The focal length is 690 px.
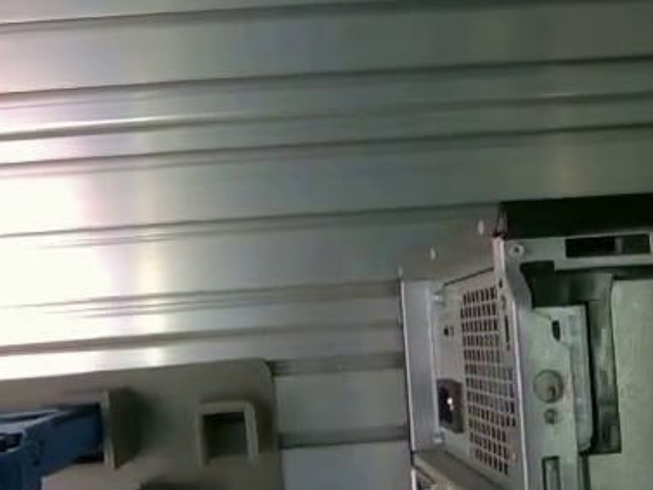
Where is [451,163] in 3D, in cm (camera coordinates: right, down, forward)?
(6.9, -4.4, 39.1)

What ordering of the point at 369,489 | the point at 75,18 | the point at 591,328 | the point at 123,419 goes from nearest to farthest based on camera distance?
the point at 591,328
the point at 123,419
the point at 369,489
the point at 75,18

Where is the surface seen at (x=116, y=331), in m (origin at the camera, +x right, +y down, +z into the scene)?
(-0.114, 0.047, 0.363)

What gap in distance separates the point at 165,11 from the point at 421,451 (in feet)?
0.912

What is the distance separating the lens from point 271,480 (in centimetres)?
35.4

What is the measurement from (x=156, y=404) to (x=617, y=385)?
0.230 meters

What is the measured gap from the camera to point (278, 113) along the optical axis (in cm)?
38.7

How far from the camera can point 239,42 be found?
391 millimetres

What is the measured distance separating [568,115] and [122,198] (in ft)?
0.833

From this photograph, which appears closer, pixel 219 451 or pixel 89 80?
pixel 219 451

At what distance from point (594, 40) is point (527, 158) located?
0.080 m

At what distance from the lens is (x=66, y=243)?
368 mm

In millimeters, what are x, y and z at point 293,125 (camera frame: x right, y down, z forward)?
(-19, -65, 387)

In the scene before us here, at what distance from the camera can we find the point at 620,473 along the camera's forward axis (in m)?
0.217

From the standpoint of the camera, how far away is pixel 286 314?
372 millimetres

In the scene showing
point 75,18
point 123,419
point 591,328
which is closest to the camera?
point 591,328

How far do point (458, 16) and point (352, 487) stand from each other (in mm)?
269

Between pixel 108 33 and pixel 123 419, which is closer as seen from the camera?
pixel 123 419

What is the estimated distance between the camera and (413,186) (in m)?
0.387

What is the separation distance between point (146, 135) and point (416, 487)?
0.782 ft

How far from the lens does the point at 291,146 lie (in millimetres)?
385

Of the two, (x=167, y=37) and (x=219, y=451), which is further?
(x=167, y=37)

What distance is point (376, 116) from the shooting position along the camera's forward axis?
391 millimetres
